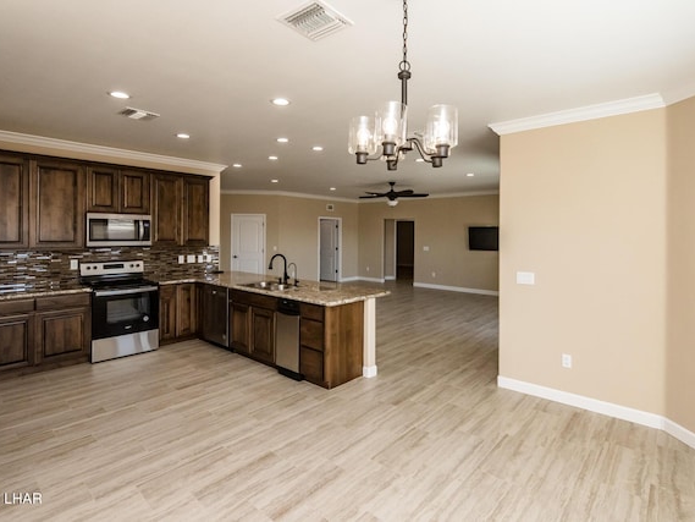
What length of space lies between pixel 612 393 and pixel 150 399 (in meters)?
4.16

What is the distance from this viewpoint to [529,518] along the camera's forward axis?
216cm

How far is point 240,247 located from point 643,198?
8.70m

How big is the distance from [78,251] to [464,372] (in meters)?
4.95

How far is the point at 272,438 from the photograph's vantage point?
9.88 feet

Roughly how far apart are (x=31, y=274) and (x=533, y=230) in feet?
18.4

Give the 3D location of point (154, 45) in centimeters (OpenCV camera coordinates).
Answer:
(-118, -131, 240)

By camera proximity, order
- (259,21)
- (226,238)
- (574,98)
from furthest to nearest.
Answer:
(226,238) > (574,98) > (259,21)

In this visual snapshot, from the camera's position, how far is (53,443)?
2888 millimetres

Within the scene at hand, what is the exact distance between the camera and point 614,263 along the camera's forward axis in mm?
3402

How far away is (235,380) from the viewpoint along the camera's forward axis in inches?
165

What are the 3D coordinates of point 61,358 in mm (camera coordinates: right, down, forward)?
(-3268, 1117, 4492)

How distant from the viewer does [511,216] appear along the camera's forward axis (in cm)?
395

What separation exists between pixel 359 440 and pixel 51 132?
15.1 feet

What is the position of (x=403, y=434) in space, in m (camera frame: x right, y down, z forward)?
(0.44, 1.36, 3.09)

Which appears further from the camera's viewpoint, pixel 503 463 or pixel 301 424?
pixel 301 424

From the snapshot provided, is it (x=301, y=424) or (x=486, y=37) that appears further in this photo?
(x=301, y=424)

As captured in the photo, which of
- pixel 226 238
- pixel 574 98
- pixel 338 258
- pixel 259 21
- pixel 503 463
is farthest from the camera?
pixel 338 258

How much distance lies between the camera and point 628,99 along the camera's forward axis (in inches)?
126

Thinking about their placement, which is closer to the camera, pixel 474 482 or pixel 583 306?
pixel 474 482

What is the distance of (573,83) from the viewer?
292 cm

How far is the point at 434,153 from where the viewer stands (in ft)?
6.80

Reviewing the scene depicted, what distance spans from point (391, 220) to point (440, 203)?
247 centimetres
